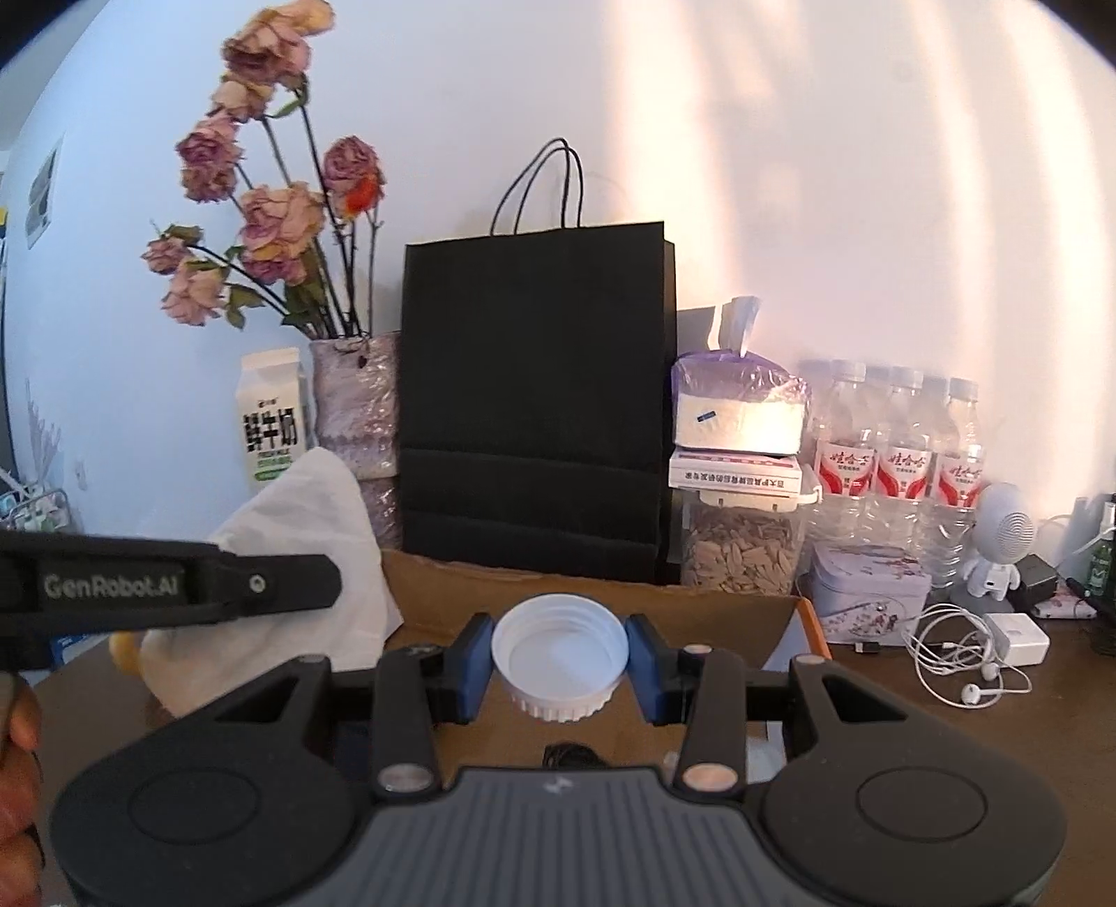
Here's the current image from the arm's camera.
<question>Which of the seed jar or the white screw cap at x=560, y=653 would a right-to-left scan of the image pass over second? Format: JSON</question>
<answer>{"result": "the white screw cap"}</answer>
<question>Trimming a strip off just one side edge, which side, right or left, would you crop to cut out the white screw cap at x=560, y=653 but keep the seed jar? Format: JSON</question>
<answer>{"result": "left"}</answer>
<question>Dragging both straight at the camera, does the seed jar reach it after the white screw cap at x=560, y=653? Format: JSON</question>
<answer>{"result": "yes"}</answer>
